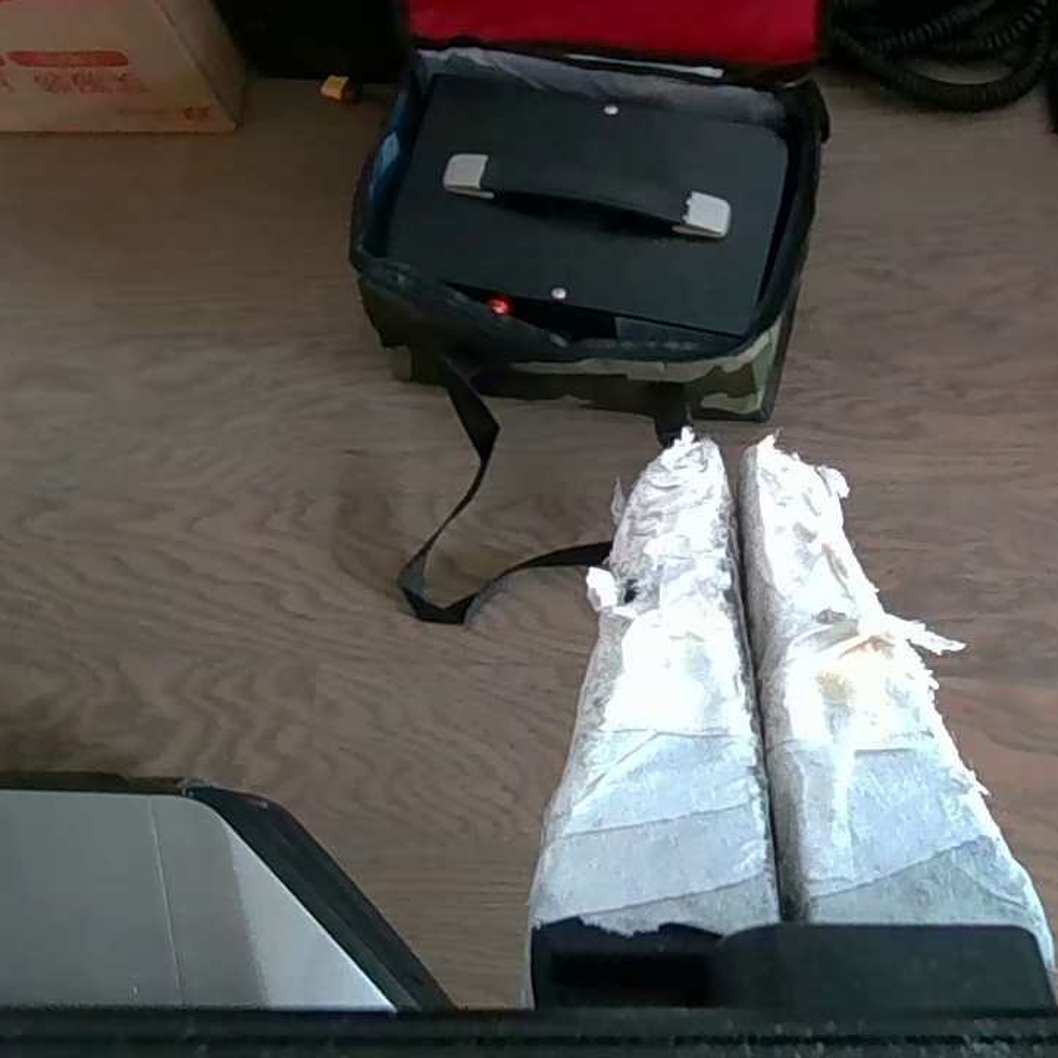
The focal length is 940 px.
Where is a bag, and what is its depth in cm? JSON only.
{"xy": [569, 254], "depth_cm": 63.0}
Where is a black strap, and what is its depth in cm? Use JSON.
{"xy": [667, 394], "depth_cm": 65.0}
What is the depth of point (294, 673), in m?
0.70
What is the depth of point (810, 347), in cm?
76.6
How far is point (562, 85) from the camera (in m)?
0.68
